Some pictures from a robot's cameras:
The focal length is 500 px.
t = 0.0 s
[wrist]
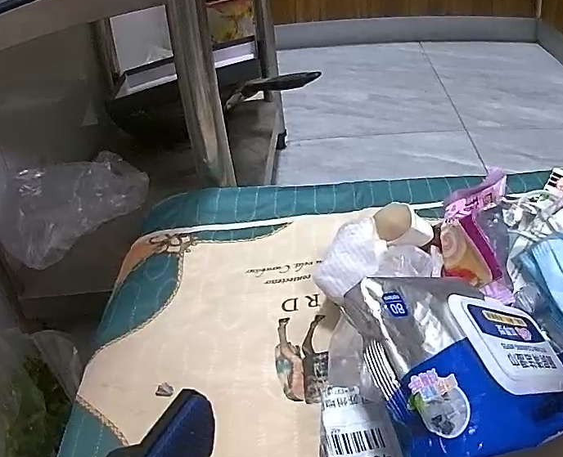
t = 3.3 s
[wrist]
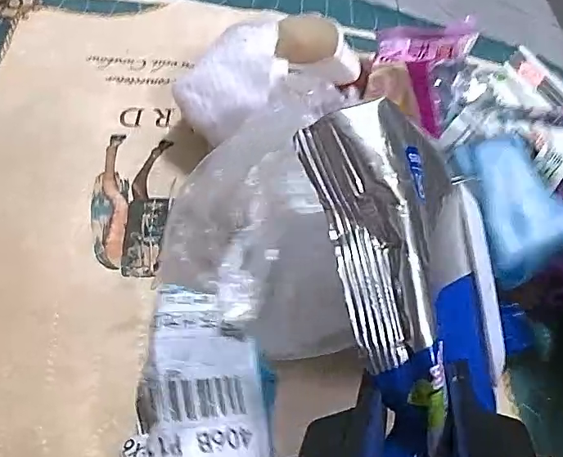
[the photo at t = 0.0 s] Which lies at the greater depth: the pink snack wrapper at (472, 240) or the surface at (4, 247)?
surface at (4, 247)
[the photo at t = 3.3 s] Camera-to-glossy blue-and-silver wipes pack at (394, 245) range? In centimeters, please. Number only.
11.1
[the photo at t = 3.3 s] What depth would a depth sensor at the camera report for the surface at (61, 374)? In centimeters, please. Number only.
18.2
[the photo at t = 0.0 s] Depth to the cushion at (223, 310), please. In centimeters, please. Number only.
38.1
